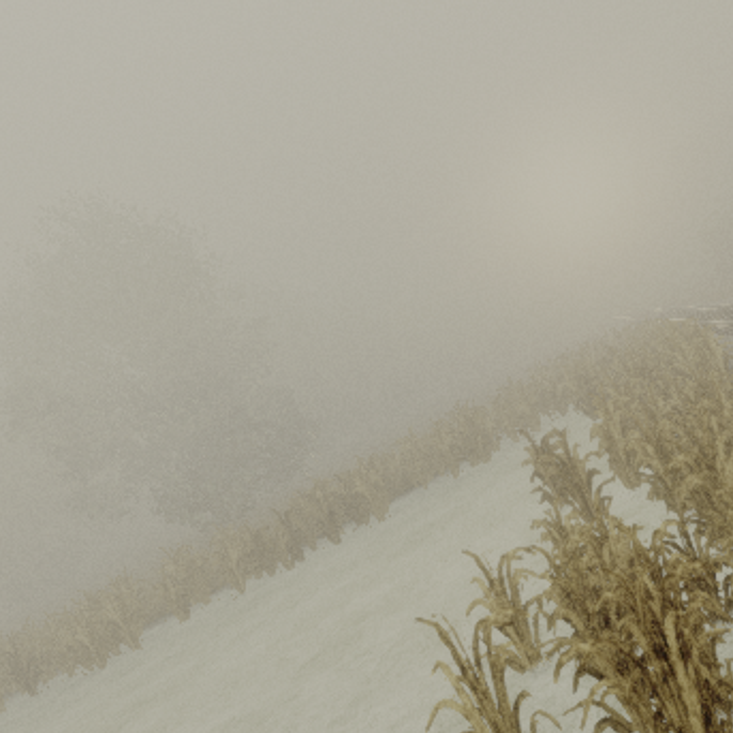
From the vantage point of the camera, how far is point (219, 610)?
2022cm

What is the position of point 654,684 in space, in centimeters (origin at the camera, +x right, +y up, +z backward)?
(185, -204, -416)

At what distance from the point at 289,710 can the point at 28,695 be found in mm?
14359

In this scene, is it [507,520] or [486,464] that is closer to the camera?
[507,520]

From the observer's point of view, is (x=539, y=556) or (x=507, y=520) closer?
(x=539, y=556)

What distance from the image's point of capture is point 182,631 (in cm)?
1974

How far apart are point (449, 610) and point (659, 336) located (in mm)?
12937

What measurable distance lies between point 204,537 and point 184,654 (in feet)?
78.1

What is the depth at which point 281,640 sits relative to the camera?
14364 millimetres

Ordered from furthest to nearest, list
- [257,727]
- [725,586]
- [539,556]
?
[539,556] → [257,727] → [725,586]

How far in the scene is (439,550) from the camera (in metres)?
15.2

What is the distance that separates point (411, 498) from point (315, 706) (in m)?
13.0

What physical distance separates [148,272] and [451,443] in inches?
844

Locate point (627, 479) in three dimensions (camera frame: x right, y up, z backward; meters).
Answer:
(4.71, -2.05, -11.76)

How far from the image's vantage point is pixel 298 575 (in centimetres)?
1967

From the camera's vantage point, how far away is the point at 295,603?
659 inches

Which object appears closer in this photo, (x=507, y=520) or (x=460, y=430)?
(x=507, y=520)

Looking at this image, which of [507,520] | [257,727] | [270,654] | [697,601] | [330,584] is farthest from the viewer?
[330,584]

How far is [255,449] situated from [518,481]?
24.8 meters

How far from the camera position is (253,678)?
1279cm
